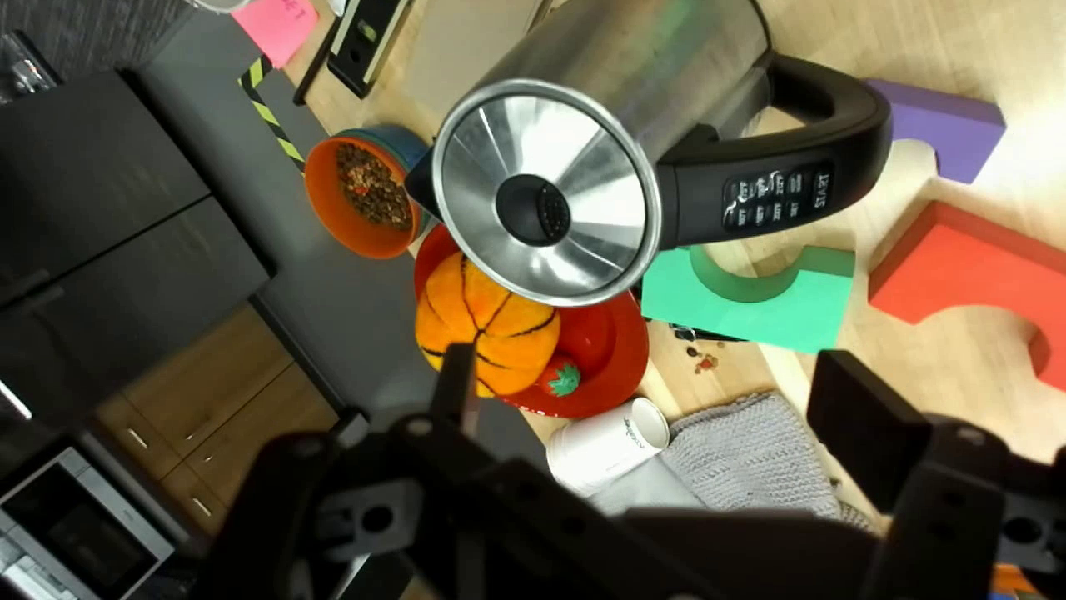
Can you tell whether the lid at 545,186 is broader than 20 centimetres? no
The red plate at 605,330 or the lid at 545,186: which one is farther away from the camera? the red plate
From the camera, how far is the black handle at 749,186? 25.9 centimetres
